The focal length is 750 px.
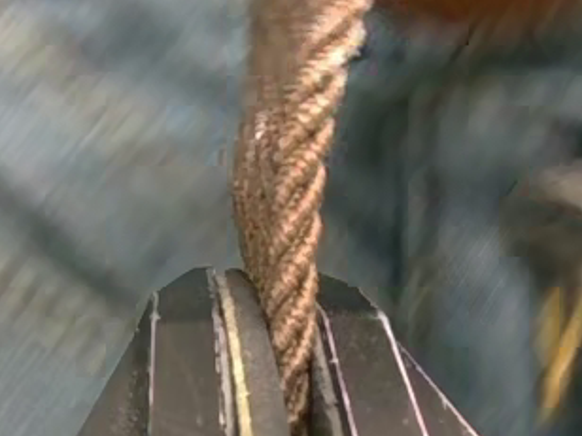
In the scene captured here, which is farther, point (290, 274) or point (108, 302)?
point (108, 302)

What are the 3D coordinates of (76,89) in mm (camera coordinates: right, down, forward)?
(-44, -26, 150)

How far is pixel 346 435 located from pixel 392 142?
9.0 centimetres

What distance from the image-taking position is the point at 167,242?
14.1cm

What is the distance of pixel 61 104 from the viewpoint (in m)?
0.148

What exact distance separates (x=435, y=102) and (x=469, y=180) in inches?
0.63

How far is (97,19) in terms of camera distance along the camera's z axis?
15.4cm

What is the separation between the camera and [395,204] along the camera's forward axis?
0.144 meters

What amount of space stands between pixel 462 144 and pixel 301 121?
0.070 meters

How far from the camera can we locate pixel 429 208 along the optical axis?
0.462ft

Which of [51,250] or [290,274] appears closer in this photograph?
[290,274]

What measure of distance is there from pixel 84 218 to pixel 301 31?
0.079m

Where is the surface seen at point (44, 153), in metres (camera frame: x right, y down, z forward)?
(-0.049, -0.013, 0.145)

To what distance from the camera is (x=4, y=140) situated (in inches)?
5.67

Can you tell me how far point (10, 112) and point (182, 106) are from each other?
0.034 m

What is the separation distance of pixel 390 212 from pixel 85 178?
0.059 metres

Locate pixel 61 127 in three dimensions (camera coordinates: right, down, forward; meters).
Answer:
(-0.046, -0.018, 0.147)

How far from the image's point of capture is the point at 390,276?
0.466ft

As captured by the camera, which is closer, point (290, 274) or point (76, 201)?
point (290, 274)

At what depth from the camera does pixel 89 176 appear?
0.144 m

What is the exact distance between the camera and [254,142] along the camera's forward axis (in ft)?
0.259
